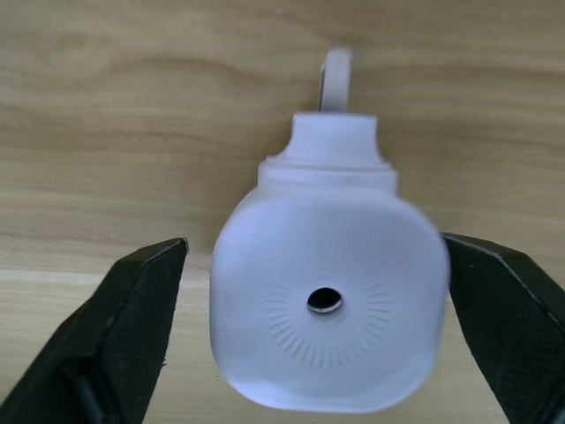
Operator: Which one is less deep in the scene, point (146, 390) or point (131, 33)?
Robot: point (146, 390)
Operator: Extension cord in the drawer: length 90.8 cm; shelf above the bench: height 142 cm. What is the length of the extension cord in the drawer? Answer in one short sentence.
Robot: The extension cord is 90.8 cm long.
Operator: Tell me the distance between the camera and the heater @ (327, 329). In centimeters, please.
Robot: It's 8.2 cm away.
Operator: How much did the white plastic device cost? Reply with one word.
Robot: Unknown
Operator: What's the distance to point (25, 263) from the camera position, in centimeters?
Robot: Depth: 11.7 cm.
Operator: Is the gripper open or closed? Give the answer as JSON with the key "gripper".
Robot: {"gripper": "open"}
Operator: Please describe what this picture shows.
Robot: A white plastic device with rounded corners, a round hole in its face and a flat metal prong at the top is seen close up. It sits between two dark gripper fingers, with a light wood-grain surface behind it.
